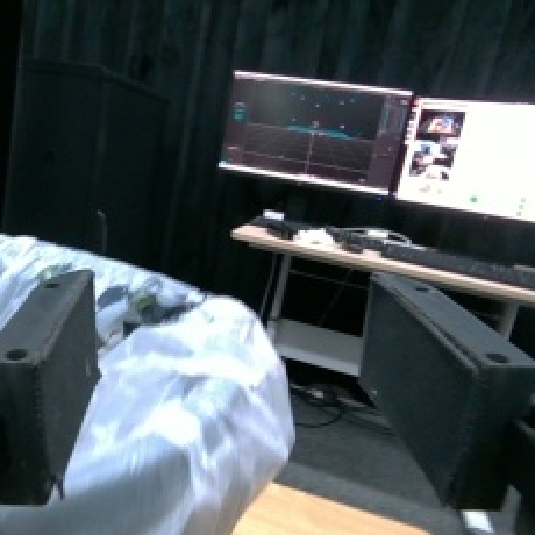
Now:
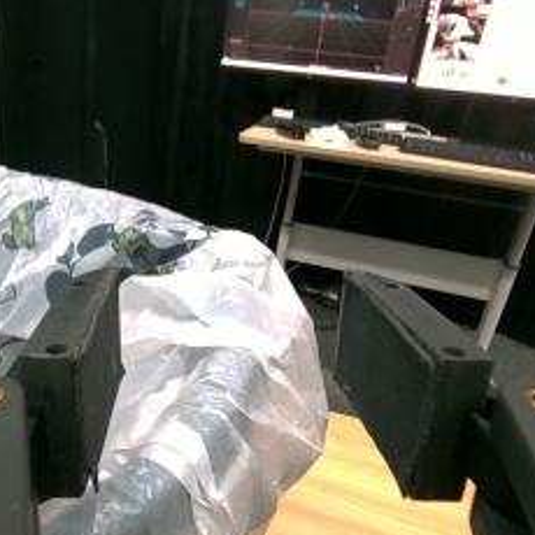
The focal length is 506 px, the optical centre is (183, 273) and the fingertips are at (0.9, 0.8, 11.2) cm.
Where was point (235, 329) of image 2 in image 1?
[224, 365]
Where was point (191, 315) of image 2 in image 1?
[191, 353]
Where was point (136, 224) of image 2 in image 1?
[146, 287]
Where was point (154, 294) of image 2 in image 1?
[159, 340]
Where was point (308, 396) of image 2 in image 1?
[280, 417]
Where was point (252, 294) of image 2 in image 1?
[238, 344]
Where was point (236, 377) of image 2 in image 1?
[224, 394]
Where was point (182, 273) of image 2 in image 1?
[182, 325]
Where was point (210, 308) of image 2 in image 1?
[204, 350]
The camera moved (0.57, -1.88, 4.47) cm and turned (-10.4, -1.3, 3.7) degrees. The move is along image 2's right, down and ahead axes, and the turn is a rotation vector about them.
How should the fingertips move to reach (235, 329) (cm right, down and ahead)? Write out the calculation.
Same point in image 1: (224, 365)
Lens distortion: small
Without the rotation = (224, 365) rotated by (10.4, 1.3, -3.7) degrees = (238, 269)
Disparity in y = 269 − 329 = -60 px
Pixels from centre = 269 − 273 = -4 px
Depth = (focal length × move down − pixels from centre × move ahead) / disparity = (506 × (-1.88) − (-4) × 4.47) / (-60) = (-951.28 − (-17.88)) / (-60) = -933.4 / (-60) = 15.6 cm
Right of the camera = (x − centre x) × depth / focal length = (235 − 183) × 15.6 / 506 = 1.6 cm
Down from the camera = (y − centre y) × depth / focal length = (329 − 273) × 15.6 / 506 = 1.7 cm
From the fingertips = (right, down, depth) − fingertips = (1.6, 1.7, 15.6) − (0.9, 0.8, 11.2) = (0.7, 0.9, 4.4) cm
If I closed now, would that point be between the fingertips? no
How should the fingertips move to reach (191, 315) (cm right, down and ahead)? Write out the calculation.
Same point in image 1: (191, 353)
Lens distortion: small
Without the rotation = (191, 353) rotated by (10.4, 1.3, -3.7) degrees = (204, 260)
Disparity in y = 260 − 315 = -55 px
Pixels from centre = 260 − 273 = -13 px
Depth = (focal length × move down − pixels from centre × move ahead) / disparity = (506 × (-1.88) − (-13) × 4.47) / (-55) = (-951.28 − (-58.11)) / (-55) = -893.17 / (-55) = 16.2 cm
Right of the camera = (x − centre x) × depth / focal length = (191 − 183) × 16.2 / 506 = 0.3 cm
Down from the camera = (y − centre y) × depth / focal length = (315 − 273) × 16.2 / 506 = 1.3 cm
From the fingertips = (right, down, depth) − fingertips = (0.3, 1.3, 16.2) − (0.9, 0.8, 11.2) = (-0.6, 0.5, 5.0) cm
If I closed now, would that point be between the fingertips? no
